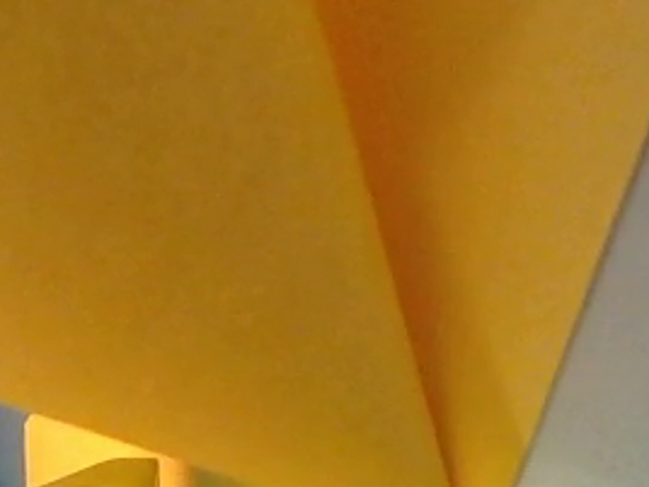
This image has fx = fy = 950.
point <468, 357> depth - 0.068 m
point <95, 173> range from camera - 0.061 m
point <492, 342> ↔ point <446, 197> distance - 0.010 m
